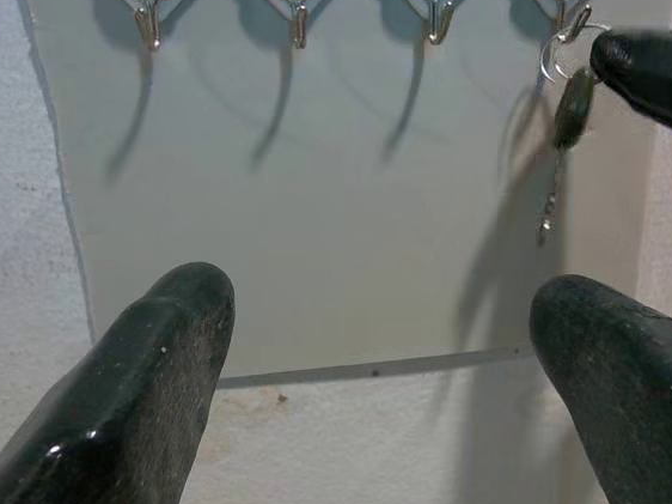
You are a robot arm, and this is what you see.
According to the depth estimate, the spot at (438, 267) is 254 millimetres from the camera.
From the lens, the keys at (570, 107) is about 214 millimetres away.
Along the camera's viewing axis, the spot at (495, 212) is 250 millimetres out.
